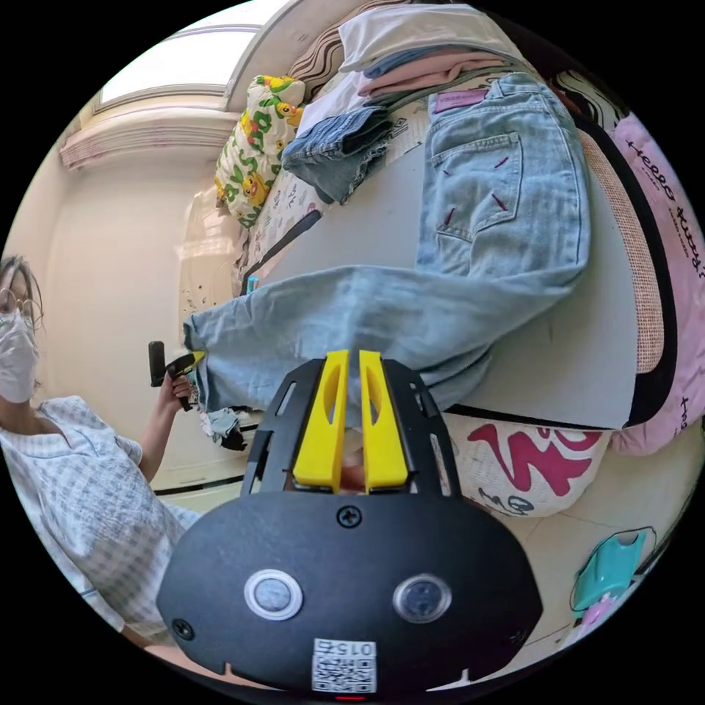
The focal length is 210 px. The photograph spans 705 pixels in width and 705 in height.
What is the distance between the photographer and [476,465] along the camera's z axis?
0.696 ft

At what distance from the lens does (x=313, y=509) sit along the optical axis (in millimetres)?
46

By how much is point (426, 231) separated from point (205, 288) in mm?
1889

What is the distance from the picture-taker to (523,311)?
5.71 inches

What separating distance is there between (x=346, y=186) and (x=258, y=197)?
982mm

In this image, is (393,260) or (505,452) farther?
(393,260)

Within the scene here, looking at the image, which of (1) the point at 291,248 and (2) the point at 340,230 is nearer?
(2) the point at 340,230

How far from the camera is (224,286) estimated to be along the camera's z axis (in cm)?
154.0

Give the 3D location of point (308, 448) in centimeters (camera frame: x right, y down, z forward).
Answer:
(-1.4, 3.2, 6.7)

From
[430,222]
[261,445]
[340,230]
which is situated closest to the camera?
[261,445]

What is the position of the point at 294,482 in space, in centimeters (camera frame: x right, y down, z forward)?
(-1.8, 4.1, 6.0)

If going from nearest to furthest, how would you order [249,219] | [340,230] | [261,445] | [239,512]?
[239,512]
[261,445]
[340,230]
[249,219]

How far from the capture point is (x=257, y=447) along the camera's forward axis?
0.067 metres

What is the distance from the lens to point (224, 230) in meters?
1.454

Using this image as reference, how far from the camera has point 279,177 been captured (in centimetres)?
79.4

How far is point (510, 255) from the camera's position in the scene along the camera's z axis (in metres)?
0.145

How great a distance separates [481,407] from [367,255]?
12.06 inches

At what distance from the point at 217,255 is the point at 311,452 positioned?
2.053 metres

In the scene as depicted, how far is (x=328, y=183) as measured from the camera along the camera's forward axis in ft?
1.225

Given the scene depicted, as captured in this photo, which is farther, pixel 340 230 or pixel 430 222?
pixel 340 230

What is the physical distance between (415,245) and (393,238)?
47 mm

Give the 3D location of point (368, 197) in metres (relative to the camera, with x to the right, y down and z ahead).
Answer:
(0.035, -0.310, 0.330)

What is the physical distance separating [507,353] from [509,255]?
102mm
